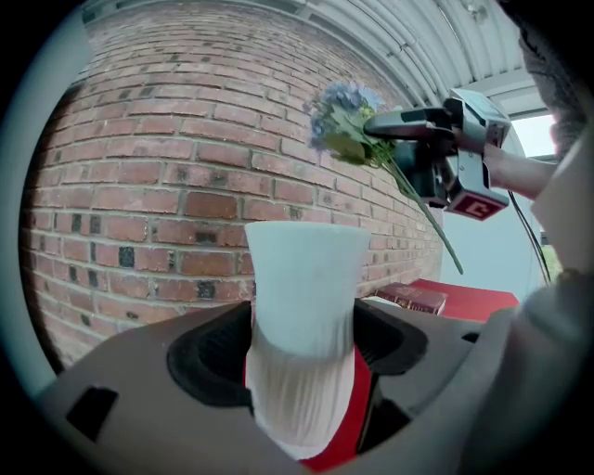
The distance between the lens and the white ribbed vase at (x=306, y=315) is 0.06 m.
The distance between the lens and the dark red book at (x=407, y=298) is 0.35 m.
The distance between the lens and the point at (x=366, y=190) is 0.46 m.
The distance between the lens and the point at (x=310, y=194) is 0.36 m.
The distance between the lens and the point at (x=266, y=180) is 0.30 m.
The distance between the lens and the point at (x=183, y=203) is 0.23 m.
